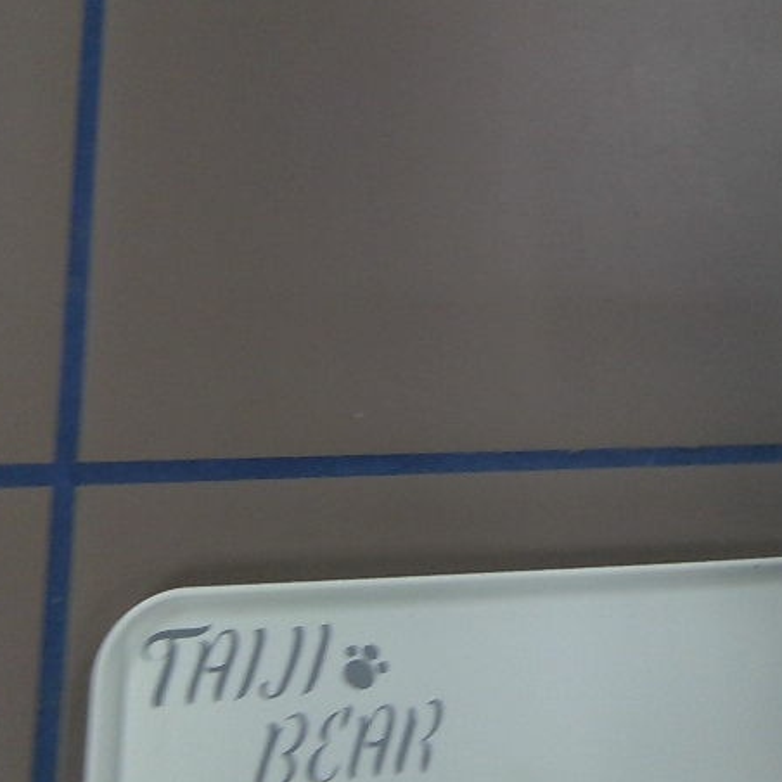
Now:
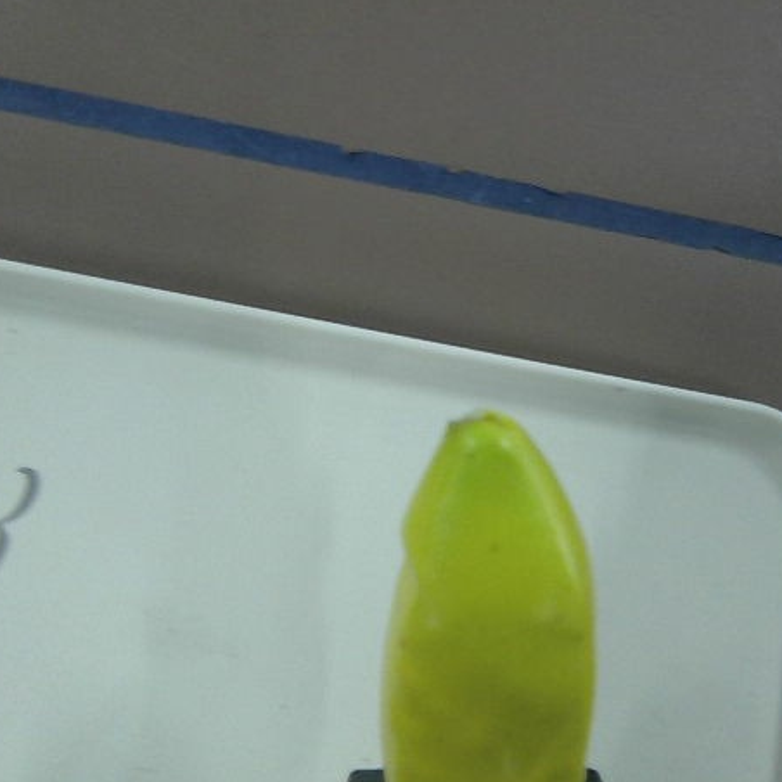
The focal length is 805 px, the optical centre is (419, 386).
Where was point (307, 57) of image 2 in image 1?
[534, 397]
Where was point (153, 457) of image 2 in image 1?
[508, 673]
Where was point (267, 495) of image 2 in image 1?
[576, 679]
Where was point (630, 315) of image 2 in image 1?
[746, 514]
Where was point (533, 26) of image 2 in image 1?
[655, 348]
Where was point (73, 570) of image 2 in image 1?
[479, 756]
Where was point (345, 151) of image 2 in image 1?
[569, 451]
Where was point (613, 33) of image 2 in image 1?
[699, 342]
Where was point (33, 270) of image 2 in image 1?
[423, 577]
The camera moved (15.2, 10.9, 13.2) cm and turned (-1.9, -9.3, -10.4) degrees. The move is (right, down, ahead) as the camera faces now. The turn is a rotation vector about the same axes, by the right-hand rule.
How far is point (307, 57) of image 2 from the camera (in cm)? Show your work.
Match in image 1: (534, 397)
Lens distortion: small
Without the rotation = (534, 397) rotated by (1.9, 9.3, 10.4) degrees = (669, 404)
Disparity in x = 669 - 307 = 362 px
Pixels from centre = 669 - 419 = 250 px
Depth = (focal length * move right - pixels from centre * move ahead) / disparity = (805 * 15.2 - 250 * 13.2) / 362 = (12236 - 3300) / 362 = 8936 / 362 = 24.7 cm
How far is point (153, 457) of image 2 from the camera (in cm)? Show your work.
Match in image 1: (508, 673)
Lens distortion: small
Without the rotation = (508, 673) rotated by (1.9, 9.3, 10.4) degrees = (589, 674)
Disparity in x = 589 - 153 = 436 px
Pixels from centre = 589 - 419 = 170 px
Depth = (focal length * move right - pixels from centre * move ahead) / disparity = (805 * 15.2 - 170 * 13.2) / 436 = (12236 - 2244) / 436 = 9992 / 436 = 22.9 cm
